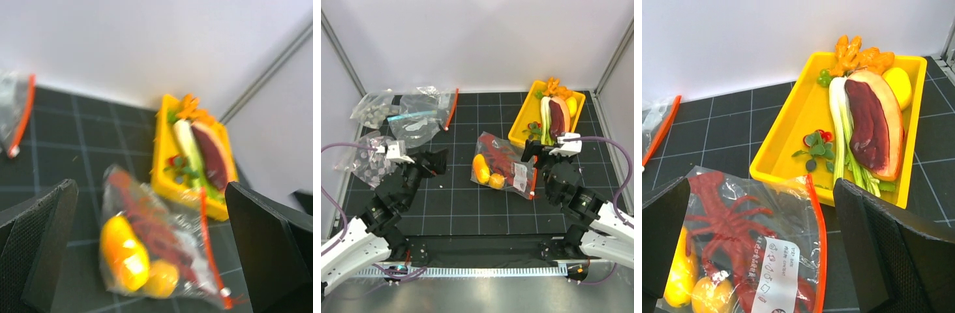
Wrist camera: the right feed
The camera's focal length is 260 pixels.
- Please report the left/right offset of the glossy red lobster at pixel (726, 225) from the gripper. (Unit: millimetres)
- Approximately 59 millimetres to the left.
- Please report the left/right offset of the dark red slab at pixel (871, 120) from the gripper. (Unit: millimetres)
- Approximately 188 millimetres to the right.
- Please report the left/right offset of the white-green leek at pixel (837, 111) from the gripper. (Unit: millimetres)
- Approximately 149 millimetres to the right.
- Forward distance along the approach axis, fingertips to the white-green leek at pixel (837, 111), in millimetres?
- About 325 millimetres.
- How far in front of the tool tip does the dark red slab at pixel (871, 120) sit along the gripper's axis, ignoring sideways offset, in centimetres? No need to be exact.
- About 25 centimetres along the axis.
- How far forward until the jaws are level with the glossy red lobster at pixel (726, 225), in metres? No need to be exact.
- I'd say 0.10 metres.
